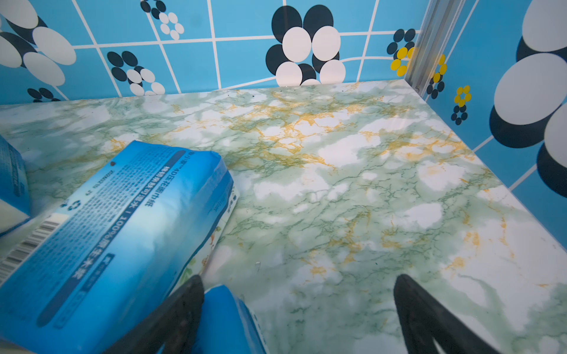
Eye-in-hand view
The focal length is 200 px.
Fingertips: closer than 8 centimetres to the big blue pack at (128, 237)? Write 1 for yes and 0 for no.
0

